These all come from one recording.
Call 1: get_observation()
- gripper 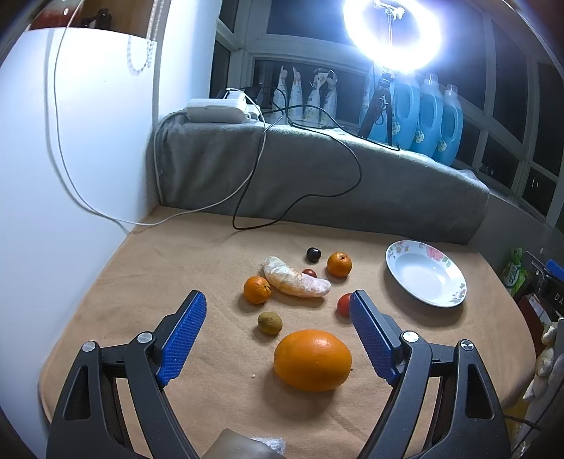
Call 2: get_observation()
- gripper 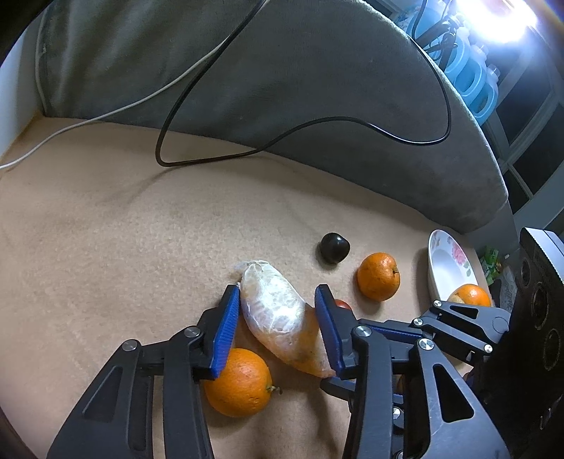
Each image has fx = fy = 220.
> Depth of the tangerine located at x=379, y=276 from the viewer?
around 0.15 meters
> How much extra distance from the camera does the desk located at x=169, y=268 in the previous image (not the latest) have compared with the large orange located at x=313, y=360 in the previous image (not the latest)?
around 0.14 meters
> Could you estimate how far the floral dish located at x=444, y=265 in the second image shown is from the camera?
around 0.26 meters
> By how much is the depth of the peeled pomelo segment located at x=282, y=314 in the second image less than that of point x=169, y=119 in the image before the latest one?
0.26 meters
